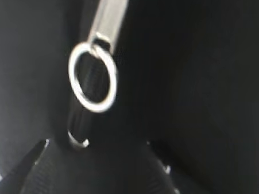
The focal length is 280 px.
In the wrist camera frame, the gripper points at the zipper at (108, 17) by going up.
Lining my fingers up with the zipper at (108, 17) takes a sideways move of 3 millimeters right.
